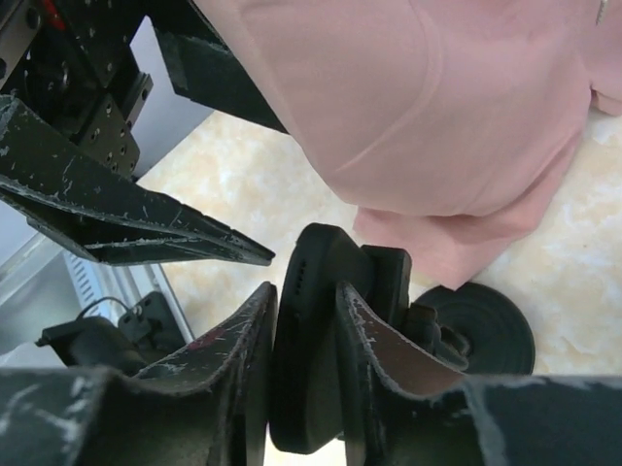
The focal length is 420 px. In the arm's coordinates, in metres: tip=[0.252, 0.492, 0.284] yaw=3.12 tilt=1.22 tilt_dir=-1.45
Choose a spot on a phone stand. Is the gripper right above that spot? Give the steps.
Phone stand: at (478, 325)
Where the gripper would land: (305, 293)
Error right in the image ≈ 0.057 m
Error up in the image ≈ 0.013 m (measured in the arm's xy plane; from this camera angle, the point appears below the landing spot)
Image right, in the arm's axes = (cos(yaw), sin(yaw)) = (cos(3.12), sin(3.12)) = (-1.000, 0.022)
Image up, in the arm's axes = (-sin(yaw), cos(yaw)) = (-0.022, -1.000)
Move = error right × image right + error up × image up = 0.057 × (-1.000, 0.022) + 0.013 × (-0.022, -1.000) = (-0.057, -0.012) m
Target = tip + move = (0.252, 0.492) + (-0.057, -0.012) = (0.195, 0.480) m
Length of the move = √((-0.057)² + (-0.012)²) = 0.058 m
Lined up (within 0.02 m)? 0.058 ≥ 0.02, so no
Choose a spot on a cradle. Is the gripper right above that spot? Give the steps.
Cradle: at (388, 282)
Where the gripper would land: (305, 293)
Error right in the image ≈ 0.021 m
Error up in the image ≈ 0.011 m
Image right, in the arm's axes = (cos(yaw), sin(yaw)) = (cos(3.12), sin(3.12)) = (-1.000, 0.022)
Image up, in the arm's axes = (-sin(yaw), cos(yaw)) = (-0.022, -1.000)
Move = error right × image right + error up × image up = 0.021 × (-1.000, 0.022) + 0.011 × (-0.022, -1.000) = (-0.021, -0.011) m
Target = tip + move = (0.252, 0.492) + (-0.021, -0.011) = (0.231, 0.481) m
Length of the move = √((-0.021)² + (-0.011)²) = 0.024 m
Lined up (within 0.02 m)? 0.024 ≥ 0.02, so no
